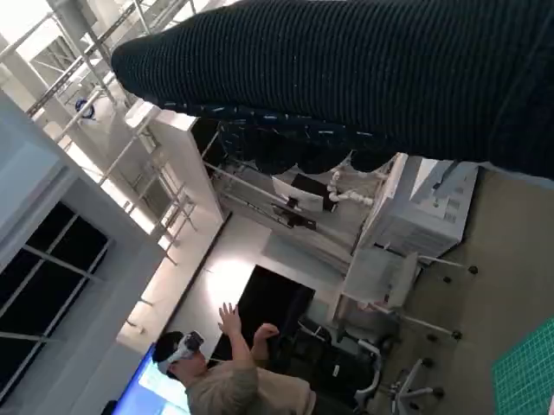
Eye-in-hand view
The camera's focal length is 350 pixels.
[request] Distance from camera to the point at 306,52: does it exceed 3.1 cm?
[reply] Yes
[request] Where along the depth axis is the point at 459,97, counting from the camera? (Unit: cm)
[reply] Around 6.5 cm
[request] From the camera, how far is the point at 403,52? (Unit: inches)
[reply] Around 2.6 in
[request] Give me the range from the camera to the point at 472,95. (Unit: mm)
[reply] Around 64 mm
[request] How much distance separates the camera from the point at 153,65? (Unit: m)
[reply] Around 0.088 m
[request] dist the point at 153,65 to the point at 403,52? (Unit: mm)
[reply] Around 60 mm
